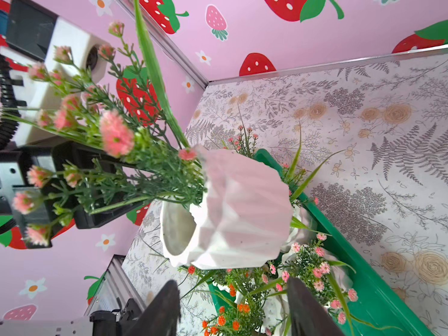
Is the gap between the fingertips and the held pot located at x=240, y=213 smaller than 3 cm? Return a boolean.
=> false
